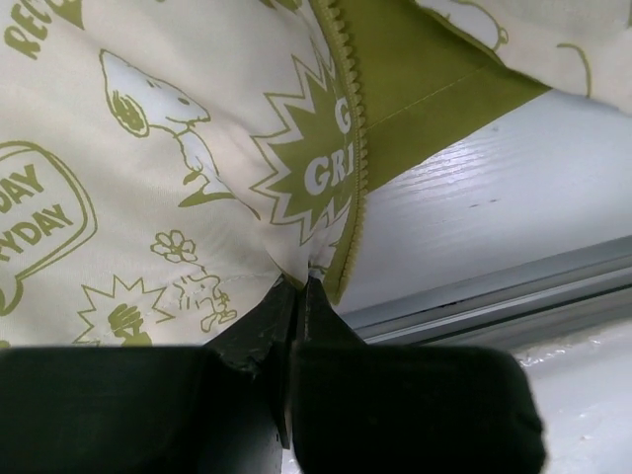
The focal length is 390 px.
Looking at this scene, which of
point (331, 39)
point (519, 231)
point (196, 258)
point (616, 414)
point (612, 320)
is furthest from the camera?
point (616, 414)

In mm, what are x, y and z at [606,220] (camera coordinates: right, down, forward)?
(118, -8, 155)

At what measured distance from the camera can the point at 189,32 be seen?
10.1 cm

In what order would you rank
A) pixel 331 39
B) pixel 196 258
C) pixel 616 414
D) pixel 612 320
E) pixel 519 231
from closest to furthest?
pixel 331 39, pixel 196 258, pixel 519 231, pixel 612 320, pixel 616 414

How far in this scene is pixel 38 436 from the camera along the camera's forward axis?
30 millimetres

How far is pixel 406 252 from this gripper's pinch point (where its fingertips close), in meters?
0.043

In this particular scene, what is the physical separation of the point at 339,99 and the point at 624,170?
0.380 feet

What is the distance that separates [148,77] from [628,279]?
0.208 meters

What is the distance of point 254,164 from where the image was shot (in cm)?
11.5

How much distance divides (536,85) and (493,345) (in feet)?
0.371

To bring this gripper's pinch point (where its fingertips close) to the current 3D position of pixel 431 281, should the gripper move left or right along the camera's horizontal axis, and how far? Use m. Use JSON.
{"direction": "right", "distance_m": 0.053}

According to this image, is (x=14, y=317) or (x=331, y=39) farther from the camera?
(x=14, y=317)

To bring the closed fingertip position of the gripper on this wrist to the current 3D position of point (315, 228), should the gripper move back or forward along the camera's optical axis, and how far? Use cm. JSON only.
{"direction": "back", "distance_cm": 2.0}

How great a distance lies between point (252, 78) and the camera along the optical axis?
0.104 metres

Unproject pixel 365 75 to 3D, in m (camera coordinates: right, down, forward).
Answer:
(0.015, -0.051, 0.118)

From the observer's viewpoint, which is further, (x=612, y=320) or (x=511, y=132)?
(x=612, y=320)

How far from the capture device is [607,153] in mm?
142

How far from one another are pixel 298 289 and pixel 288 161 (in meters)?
0.042

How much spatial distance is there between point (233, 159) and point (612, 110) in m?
0.132

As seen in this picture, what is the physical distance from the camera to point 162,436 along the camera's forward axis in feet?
0.100

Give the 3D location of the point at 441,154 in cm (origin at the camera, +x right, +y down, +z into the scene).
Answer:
(4.4, -3.0, 13.6)

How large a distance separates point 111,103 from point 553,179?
15.3cm

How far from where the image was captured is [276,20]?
0.101 m

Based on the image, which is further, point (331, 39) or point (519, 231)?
point (519, 231)

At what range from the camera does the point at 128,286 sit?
0.135m

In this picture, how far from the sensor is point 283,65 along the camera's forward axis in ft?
0.342

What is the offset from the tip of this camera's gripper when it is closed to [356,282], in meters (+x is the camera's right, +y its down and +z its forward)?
(0.022, 0.000, 0.004)
